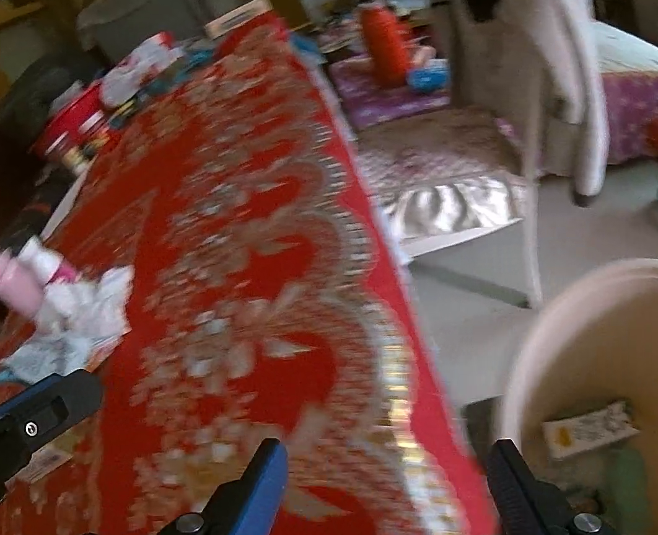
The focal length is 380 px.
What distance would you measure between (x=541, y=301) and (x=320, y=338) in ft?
3.149

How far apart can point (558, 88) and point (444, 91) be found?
0.663m

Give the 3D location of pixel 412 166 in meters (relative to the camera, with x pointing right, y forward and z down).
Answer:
(0.176, 0.808, -0.227)

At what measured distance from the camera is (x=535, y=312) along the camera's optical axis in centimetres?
97.0

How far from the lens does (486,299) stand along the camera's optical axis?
1057 millimetres

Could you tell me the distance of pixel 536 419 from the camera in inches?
13.75

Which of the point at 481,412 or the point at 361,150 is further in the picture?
the point at 361,150

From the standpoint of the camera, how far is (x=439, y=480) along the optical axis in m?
0.164

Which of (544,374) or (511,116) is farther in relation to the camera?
(511,116)

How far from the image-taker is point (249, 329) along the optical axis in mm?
271

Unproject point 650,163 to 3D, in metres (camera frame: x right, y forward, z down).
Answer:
(1.311, 1.164, -0.543)

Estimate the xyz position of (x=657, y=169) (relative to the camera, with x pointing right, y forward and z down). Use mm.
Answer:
(1322, 1131, -512)

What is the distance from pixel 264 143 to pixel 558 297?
0.398 m

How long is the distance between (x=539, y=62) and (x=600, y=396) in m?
0.500

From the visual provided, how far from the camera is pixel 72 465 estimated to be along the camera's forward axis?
10.51 inches

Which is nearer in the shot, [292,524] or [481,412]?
[292,524]

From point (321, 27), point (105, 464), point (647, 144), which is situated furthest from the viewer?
point (321, 27)

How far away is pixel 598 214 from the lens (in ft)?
3.586

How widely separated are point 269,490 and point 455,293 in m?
1.099

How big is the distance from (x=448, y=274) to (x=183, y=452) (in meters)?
1.064

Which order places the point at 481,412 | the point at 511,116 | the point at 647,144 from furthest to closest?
the point at 647,144
the point at 511,116
the point at 481,412

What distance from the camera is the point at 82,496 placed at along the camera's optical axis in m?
0.239

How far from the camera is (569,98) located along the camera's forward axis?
49.0 centimetres
